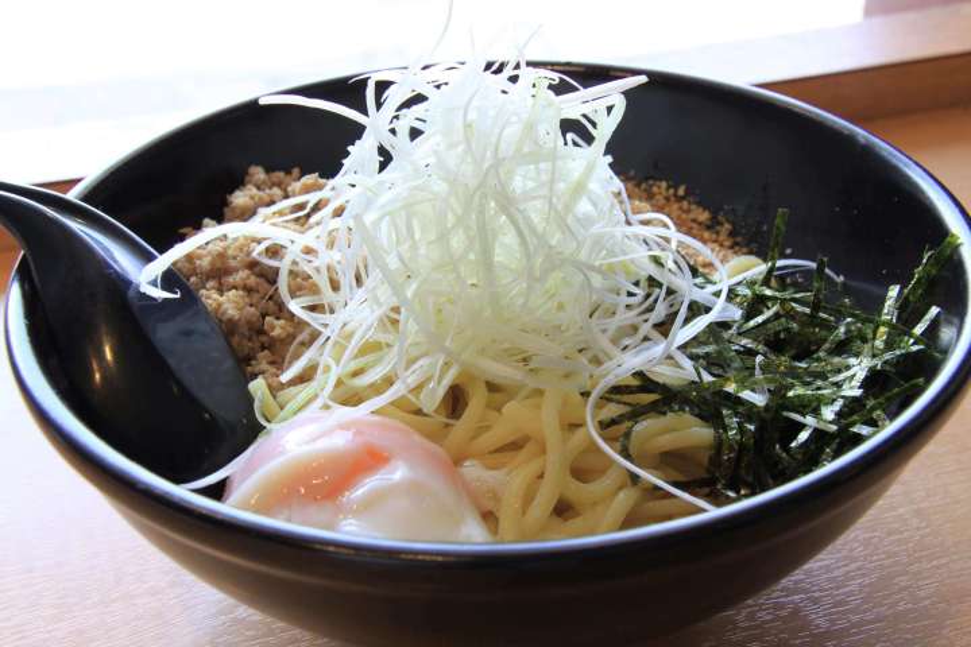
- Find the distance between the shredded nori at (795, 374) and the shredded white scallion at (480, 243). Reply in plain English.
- Somewhere around 0.07 m.
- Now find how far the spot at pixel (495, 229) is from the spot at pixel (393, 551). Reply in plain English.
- ~0.09 m
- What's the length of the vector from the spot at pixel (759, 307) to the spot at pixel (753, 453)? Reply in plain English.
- It's about 0.04 m.
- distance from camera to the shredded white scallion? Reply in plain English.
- Maybe 0.30 m.
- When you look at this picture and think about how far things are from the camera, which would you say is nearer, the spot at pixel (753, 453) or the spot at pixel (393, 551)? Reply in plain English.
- The spot at pixel (393, 551) is closest.
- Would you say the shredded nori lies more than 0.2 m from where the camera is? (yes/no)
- yes
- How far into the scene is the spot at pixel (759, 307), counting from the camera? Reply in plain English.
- Its depth is about 0.32 m.
